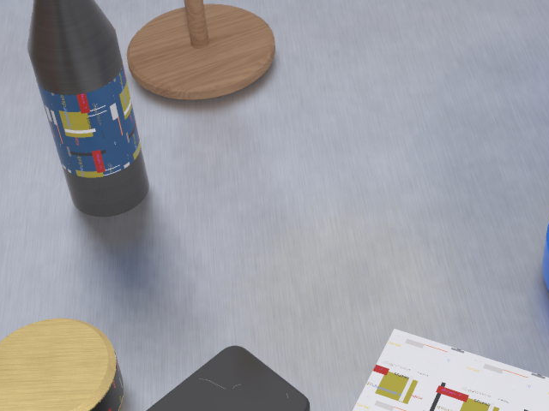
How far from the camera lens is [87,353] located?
0.64 metres

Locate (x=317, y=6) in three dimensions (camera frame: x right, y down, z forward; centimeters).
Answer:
(4.0, -18.4, 95.9)

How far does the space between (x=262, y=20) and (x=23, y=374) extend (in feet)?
1.39

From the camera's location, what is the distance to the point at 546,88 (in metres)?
0.85

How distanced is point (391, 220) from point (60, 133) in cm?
24.3

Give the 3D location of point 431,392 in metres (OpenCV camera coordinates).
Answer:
(0.097, 0.116, 0.642)

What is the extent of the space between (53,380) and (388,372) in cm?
20.6

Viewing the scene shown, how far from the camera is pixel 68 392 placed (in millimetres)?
621

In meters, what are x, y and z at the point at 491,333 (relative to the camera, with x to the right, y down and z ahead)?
(0.141, 0.083, 0.671)

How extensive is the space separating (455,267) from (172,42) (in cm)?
34.4

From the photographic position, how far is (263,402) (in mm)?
637

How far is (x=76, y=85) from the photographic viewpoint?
0.69m

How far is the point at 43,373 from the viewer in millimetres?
632

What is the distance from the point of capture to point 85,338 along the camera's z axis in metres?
0.65

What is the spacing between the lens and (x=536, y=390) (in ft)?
2.09

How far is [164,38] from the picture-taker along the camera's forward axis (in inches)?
36.04

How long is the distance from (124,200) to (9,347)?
163 mm
